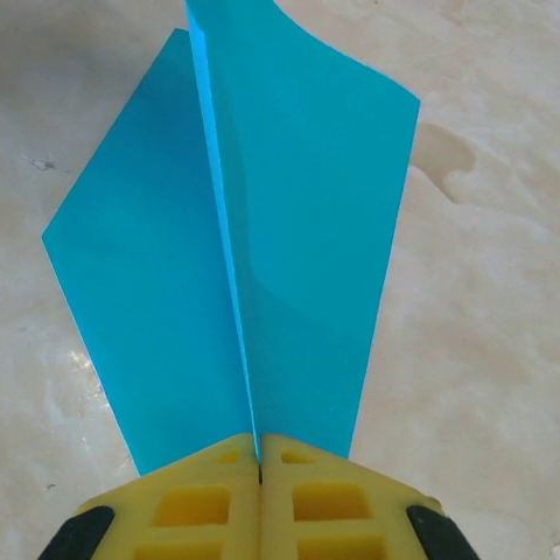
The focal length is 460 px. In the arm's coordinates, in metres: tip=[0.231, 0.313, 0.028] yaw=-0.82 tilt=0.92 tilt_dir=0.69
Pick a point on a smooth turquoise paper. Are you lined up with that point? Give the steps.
Smooth turquoise paper: pixel (219, 239)
Going straight down, the gripper lands at: (250, 467)
Gap right in the image ≈ -0.009 m
Gap up in the image ≈ 0.062 m
Image right, in the arm's axes = (cos(yaw), sin(yaw)) = (cos(-0.82), sin(-0.82)) = (0.682, -0.731)
Image up, in the arm's axes = (-sin(yaw), cos(yaw)) = (0.731, 0.682)
Move = gap right × image right + gap up × image up = -0.009 × (0.682, -0.731) + 0.062 × (0.731, 0.682) = (0.039, 0.049) m
Goal = tip + move = (0.231, 0.313) + (0.039, 0.049) = (0.270, 0.362) m
Length of the move = √(0.039² + 0.049²) = 0.063 m
Lined up (within 0.02 m)? 0.063 ≥ 0.02, so no
